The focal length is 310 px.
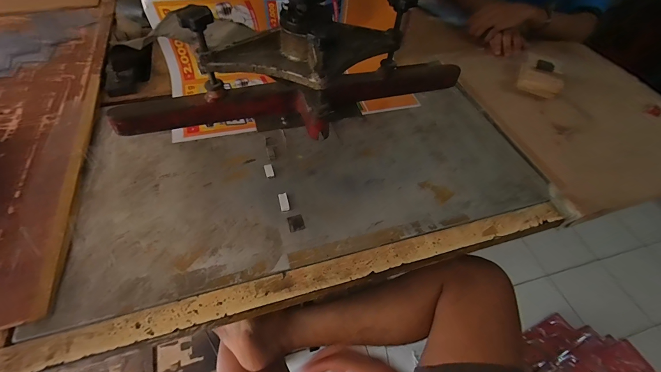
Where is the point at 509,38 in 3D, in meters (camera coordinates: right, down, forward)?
(0.443, -0.365, 0.761)

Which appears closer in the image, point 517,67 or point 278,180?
point 278,180

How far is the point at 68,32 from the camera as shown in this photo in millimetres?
696

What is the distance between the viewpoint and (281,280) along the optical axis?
0.40 m

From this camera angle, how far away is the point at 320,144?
54.2 centimetres

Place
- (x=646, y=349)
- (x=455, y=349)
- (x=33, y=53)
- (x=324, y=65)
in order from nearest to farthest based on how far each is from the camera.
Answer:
(x=324, y=65)
(x=455, y=349)
(x=33, y=53)
(x=646, y=349)

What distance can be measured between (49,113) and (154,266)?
15.00 inches

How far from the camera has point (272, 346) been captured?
590 millimetres

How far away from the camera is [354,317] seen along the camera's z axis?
602 millimetres

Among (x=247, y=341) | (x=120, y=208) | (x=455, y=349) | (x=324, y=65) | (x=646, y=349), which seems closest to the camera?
(x=324, y=65)

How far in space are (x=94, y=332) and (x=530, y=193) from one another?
0.64 metres

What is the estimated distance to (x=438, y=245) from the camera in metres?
0.44

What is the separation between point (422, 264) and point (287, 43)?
1.125 ft

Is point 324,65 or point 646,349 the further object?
point 646,349

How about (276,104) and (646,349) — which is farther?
(646,349)

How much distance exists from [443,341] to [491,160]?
0.33 metres

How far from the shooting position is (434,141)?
55.6cm

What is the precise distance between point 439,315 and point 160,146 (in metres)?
0.58

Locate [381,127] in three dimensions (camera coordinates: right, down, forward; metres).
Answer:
(0.097, -0.111, 0.581)

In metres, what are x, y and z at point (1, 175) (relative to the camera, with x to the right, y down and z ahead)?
(-0.482, -0.015, 0.450)

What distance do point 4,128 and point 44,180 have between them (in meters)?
0.16

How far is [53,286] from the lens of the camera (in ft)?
1.20

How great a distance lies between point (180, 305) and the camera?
0.37 metres
